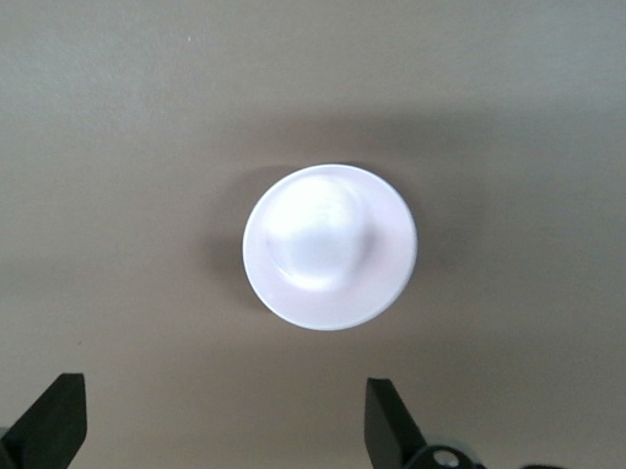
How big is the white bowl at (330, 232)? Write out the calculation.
Actual size ≈ 12.1 cm
Edge pixels: (243, 247), (416, 247)
Size in pixels = 416 - 243 = 173 px
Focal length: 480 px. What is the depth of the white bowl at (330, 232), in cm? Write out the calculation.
Distance = focal length * actual size / size in pixels = 480 * 12.1 / 173 = 33.6 cm
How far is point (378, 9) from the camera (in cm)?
33.3
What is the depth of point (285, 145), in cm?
35.6
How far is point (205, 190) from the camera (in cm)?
36.4
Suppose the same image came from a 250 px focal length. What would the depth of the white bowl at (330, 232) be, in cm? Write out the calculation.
Distance = focal length * actual size / size in pixels = 250 * 12.1 / 173 = 17.5 cm
